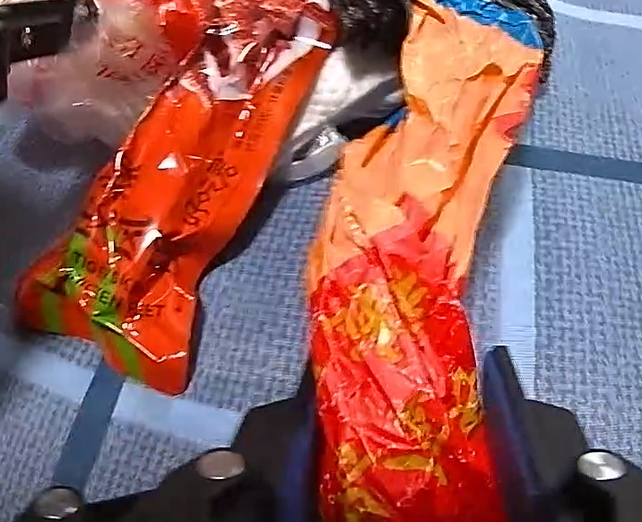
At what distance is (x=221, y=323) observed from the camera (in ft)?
0.477

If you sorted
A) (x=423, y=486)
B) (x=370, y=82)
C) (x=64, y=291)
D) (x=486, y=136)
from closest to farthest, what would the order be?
(x=423, y=486) → (x=486, y=136) → (x=64, y=291) → (x=370, y=82)

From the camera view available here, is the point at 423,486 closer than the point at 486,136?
Yes

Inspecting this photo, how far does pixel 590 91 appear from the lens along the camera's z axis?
0.182 metres

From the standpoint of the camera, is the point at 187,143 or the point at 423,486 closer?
the point at 423,486

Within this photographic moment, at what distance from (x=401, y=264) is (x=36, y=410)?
108mm

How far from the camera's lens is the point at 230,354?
0.139 m

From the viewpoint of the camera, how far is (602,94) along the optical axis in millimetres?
180

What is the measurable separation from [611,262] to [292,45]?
0.116m

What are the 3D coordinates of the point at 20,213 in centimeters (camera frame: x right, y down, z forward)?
(-11.1, -1.5, 18.1)

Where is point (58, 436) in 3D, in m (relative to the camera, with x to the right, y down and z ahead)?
(-0.070, 0.046, 0.130)

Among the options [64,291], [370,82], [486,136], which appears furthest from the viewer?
[370,82]

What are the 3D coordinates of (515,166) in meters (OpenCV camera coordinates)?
(0.061, -0.030, 0.165)

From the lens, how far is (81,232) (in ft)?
0.484

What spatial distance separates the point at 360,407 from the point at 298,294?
0.202 ft

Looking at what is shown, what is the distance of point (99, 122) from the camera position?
0.564 ft

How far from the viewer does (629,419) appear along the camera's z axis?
0.112 metres

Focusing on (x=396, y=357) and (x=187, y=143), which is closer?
(x=396, y=357)

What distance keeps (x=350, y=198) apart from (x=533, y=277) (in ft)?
0.201

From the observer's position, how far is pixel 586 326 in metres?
0.129

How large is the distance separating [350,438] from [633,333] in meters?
0.085

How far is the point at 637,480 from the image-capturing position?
6.6cm
